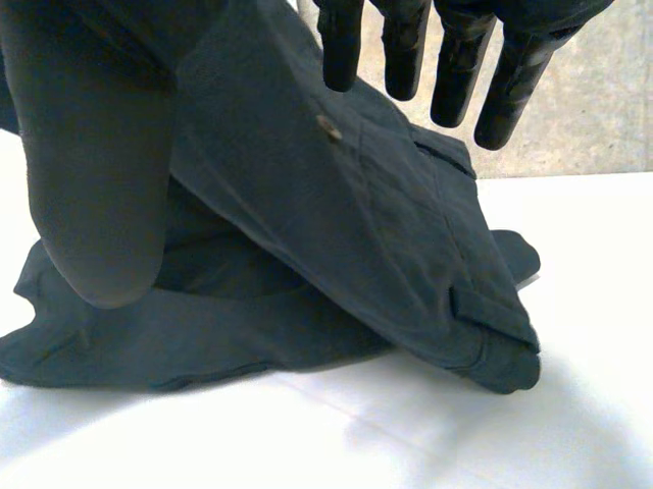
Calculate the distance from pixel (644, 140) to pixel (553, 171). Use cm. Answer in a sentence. Pixel (644, 140) and pixel (553, 171) sit about 11.2 cm from each other.
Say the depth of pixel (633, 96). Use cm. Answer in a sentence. In camera coordinates, pixel (633, 96) has a depth of 50.2 cm.
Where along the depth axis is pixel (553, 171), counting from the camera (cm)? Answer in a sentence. The depth of pixel (553, 171) is 59.4 cm.
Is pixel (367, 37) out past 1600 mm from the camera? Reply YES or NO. NO
